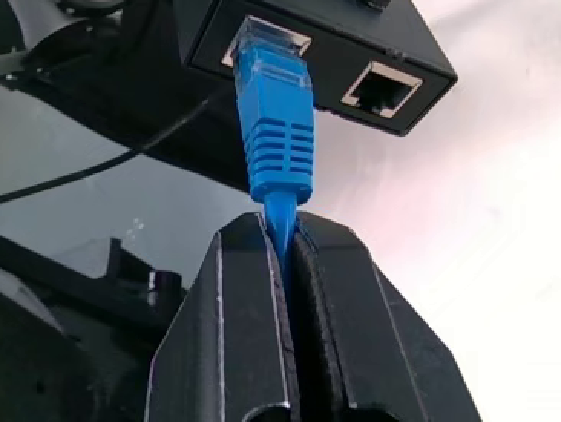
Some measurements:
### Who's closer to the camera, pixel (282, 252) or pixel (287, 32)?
Pixel (282, 252)

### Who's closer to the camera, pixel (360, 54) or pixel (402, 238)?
Pixel (360, 54)

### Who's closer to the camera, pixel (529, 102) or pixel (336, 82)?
Pixel (336, 82)

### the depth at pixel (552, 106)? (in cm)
Roughly 25.5 cm

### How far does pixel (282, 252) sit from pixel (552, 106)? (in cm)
Roughly 20.7 cm

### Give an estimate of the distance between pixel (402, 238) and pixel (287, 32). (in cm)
Roughly 16.4 cm

